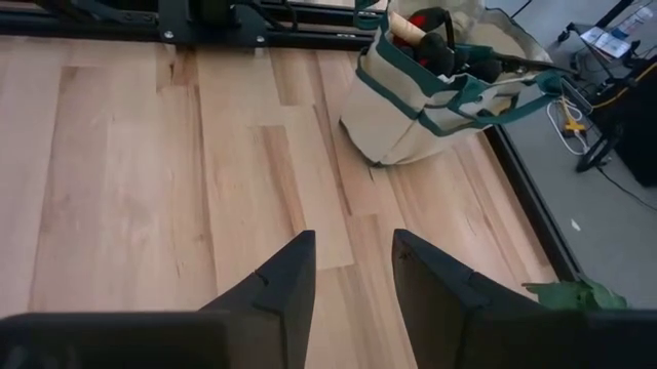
Operator: If only the gripper can be moved, which way, left or right, should it go in the camera image to line up with the wooden handle?
Robot: right
Operator: Nudging the wooden handle sideways with fingers on its right side in the camera's view: toward the gripper or away from the gripper?
Robot: toward the gripper
